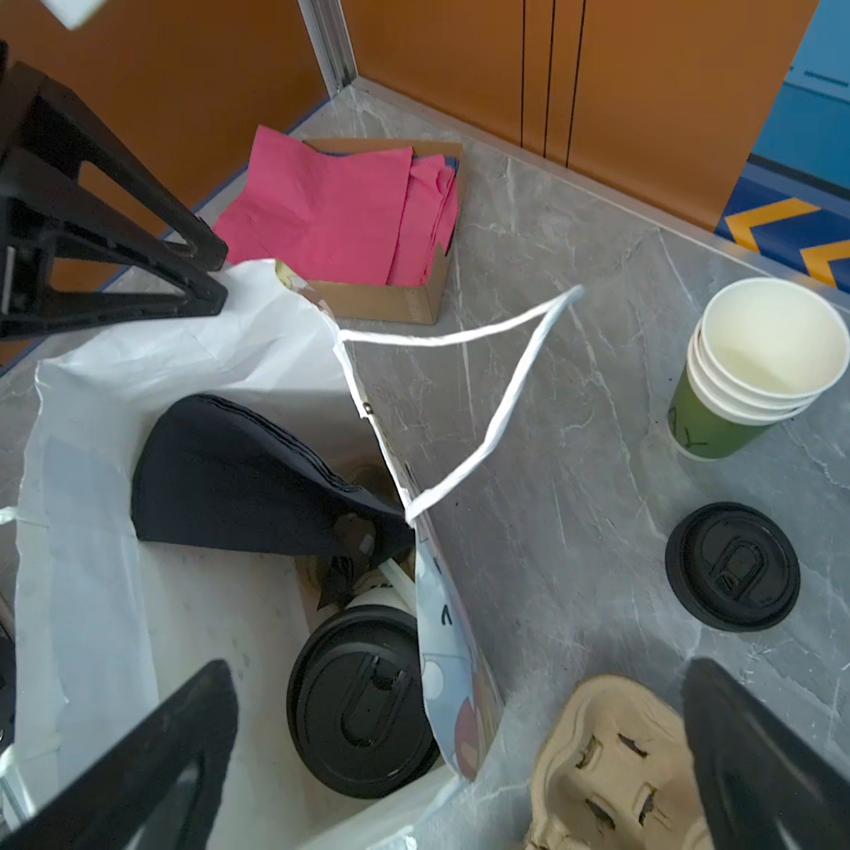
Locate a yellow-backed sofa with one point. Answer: yellow-backed sofa not visible
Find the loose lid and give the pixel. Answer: (x=734, y=567)
